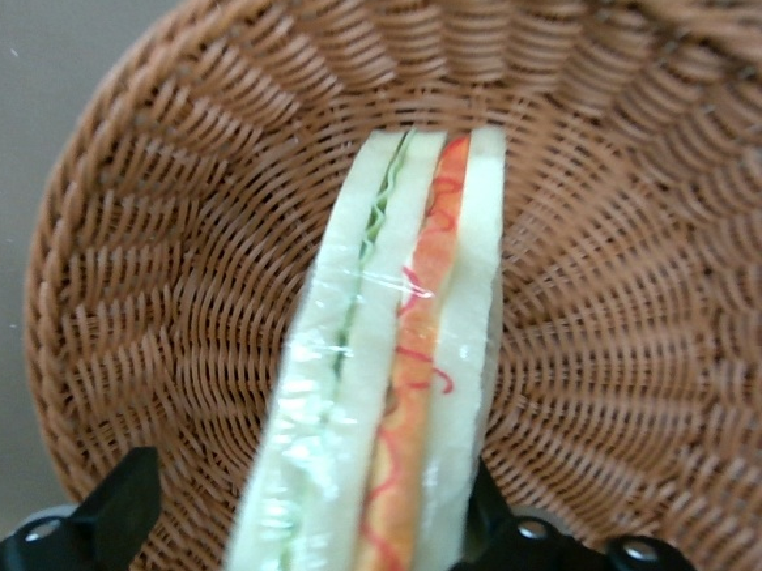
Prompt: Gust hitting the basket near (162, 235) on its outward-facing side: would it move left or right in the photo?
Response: right

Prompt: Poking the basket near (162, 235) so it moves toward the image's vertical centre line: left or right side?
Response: left

